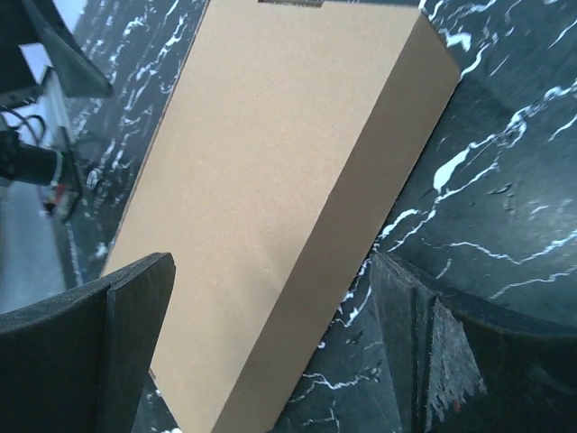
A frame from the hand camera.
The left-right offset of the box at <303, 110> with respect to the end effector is 0.017 m right.
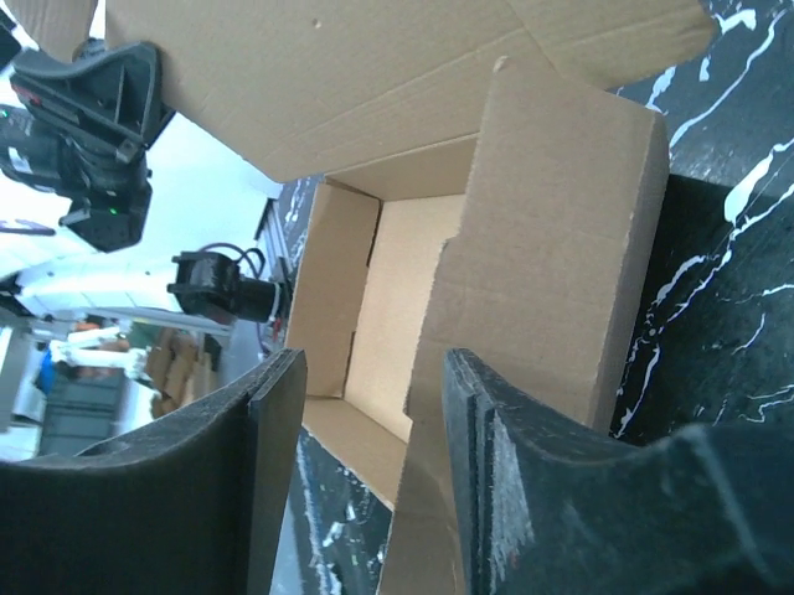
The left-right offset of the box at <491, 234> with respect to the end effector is 0.038 m right.
